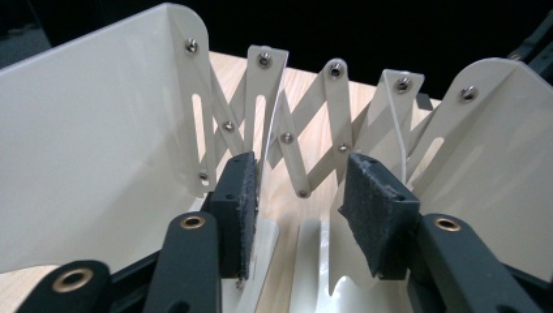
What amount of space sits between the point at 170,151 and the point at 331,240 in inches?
6.11

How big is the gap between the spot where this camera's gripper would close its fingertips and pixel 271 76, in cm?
8.3

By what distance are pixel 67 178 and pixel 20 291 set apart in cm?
13.2

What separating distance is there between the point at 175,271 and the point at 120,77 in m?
0.133

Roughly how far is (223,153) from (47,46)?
2271 millimetres

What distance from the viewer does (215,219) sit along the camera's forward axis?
6.9cm

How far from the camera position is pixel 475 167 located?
17.6cm

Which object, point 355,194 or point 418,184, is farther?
point 418,184

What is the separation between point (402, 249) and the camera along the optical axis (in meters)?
0.077

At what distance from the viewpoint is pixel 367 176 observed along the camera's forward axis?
8.7 cm

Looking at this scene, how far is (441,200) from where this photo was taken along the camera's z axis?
201 mm

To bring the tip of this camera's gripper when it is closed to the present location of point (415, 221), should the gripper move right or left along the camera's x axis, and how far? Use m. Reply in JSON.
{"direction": "right", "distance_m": 0.027}

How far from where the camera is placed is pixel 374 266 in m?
0.082

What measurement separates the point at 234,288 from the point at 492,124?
0.678 ft

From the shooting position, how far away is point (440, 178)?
203mm

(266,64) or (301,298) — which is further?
(301,298)

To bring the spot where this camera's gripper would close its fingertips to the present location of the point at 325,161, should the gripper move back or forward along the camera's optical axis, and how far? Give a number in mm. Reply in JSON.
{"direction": "forward", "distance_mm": 105}

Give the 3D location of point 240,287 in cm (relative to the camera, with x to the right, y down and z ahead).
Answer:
(-2.7, 10.0, 21.5)

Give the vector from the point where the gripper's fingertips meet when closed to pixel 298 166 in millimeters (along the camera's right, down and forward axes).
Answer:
(7, 0, 110)

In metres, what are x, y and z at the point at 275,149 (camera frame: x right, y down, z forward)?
(0.000, -0.006, 0.217)

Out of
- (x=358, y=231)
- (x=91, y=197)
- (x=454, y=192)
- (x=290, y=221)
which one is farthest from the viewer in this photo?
(x=290, y=221)

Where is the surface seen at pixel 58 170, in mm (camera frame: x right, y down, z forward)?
(-103, 6, 133)

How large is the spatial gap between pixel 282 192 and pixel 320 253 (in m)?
0.073

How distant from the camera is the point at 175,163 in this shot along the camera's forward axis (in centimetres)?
22.5

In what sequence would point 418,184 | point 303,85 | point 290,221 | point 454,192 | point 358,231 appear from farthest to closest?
point 303,85, point 290,221, point 418,184, point 454,192, point 358,231

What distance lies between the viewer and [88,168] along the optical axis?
0.487ft

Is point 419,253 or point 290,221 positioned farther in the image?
point 290,221
